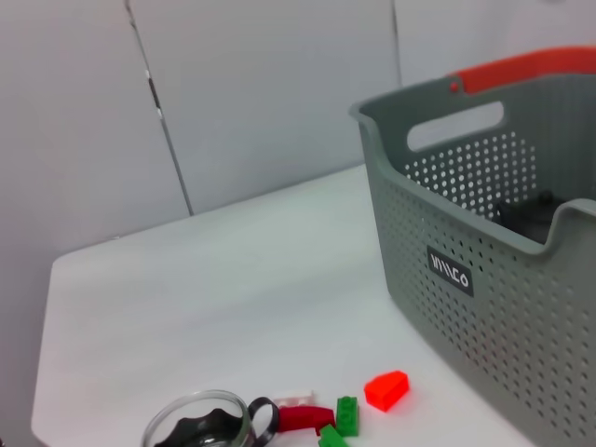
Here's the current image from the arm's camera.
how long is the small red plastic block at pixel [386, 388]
Around 3.6 cm.
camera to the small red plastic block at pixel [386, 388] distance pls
Around 45.0 cm.
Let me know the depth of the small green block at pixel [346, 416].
Around 44.0 cm.
